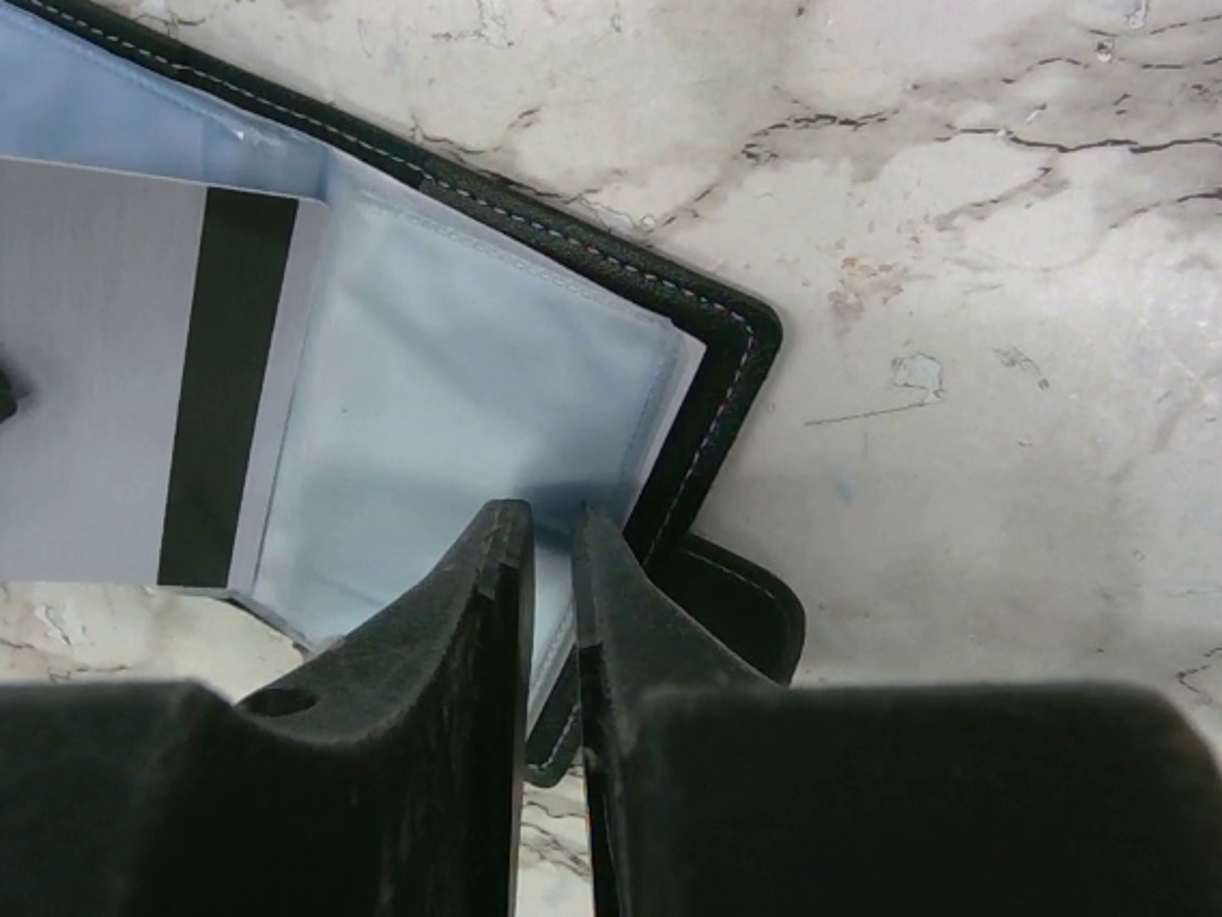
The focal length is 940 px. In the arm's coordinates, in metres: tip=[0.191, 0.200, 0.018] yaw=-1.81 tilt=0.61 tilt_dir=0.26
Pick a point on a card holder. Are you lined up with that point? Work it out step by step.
Card holder: pixel (31, 78)
Spot straight below the gripper: (568, 503)
Error right in the picture ~ -0.089 m
Error up in the picture ~ 0.069 m
Picture right, in the arm's axes = (cos(yaw), sin(yaw)) = (cos(-1.81), sin(-1.81)) = (-0.237, -0.972)
Picture up, in the arm's axes = (-sin(yaw), cos(yaw)) = (0.972, -0.237)
Move = error right * picture right + error up * picture up = -0.089 * (-0.237, -0.972) + 0.069 * (0.972, -0.237) = (0.088, 0.070) m
New position = tip + move = (0.191, 0.200) + (0.088, 0.070) = (0.279, 0.270) m
Distance to move = sqrt(0.088**2 + 0.070**2) = 0.112 m
Lined up (within 0.02 m)? 0.112 >= 0.02, so no
